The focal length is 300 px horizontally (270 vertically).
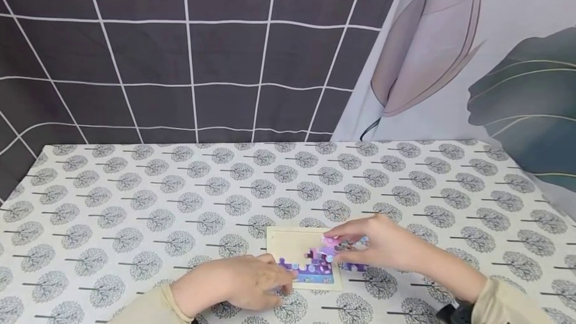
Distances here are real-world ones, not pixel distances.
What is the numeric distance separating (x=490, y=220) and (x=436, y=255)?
0.860 ft

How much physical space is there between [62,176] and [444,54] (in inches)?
29.14

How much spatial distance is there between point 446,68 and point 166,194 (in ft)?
1.837

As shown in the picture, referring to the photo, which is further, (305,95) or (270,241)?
(305,95)

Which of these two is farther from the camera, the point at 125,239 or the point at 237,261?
the point at 125,239

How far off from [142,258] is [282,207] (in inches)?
10.11

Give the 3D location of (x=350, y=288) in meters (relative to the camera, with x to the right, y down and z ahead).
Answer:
(0.090, 0.206, 0.476)

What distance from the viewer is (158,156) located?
609 millimetres

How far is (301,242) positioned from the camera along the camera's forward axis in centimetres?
52.0

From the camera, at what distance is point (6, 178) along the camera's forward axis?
1.581ft

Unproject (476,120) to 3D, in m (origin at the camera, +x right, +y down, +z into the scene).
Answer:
(0.383, -0.098, 0.695)

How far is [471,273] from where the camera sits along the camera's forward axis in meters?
0.385

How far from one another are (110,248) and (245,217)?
0.760 ft

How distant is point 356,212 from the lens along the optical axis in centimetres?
57.9

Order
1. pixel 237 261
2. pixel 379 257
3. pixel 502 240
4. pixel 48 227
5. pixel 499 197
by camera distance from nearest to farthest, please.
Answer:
1. pixel 237 261
2. pixel 379 257
3. pixel 48 227
4. pixel 502 240
5. pixel 499 197

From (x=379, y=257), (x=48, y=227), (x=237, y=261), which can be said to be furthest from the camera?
(x=48, y=227)

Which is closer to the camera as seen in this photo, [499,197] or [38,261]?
[38,261]

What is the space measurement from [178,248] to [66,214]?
0.222 meters

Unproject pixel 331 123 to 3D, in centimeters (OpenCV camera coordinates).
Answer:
(9.0, -9.2, 66.0)

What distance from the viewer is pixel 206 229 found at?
1.677 ft

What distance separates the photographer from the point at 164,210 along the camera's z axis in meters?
0.525

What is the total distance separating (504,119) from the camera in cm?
69.3

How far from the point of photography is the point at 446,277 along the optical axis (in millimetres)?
386
